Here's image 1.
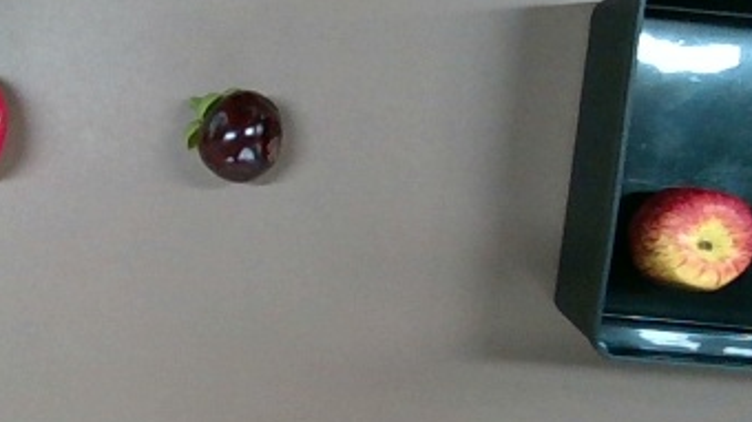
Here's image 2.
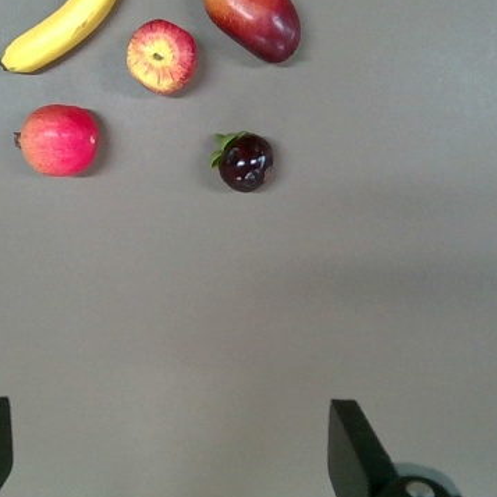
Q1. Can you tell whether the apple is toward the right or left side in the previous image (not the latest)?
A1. right

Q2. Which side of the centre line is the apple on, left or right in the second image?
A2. left

